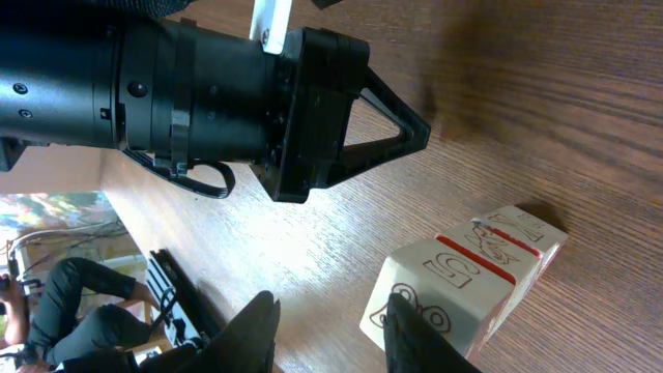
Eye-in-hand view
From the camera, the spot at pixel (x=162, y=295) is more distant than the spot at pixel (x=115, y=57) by 35.0 cm.
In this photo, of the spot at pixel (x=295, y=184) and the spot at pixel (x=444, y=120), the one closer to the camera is the spot at pixel (x=295, y=184).
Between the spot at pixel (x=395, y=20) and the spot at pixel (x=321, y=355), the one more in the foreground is the spot at pixel (x=395, y=20).
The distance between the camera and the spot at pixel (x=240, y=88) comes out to 13.7 cm.
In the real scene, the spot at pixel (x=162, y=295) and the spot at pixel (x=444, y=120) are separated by 44.7 cm, point to point.
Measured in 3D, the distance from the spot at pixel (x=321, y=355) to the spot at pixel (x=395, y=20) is 27.5 cm.
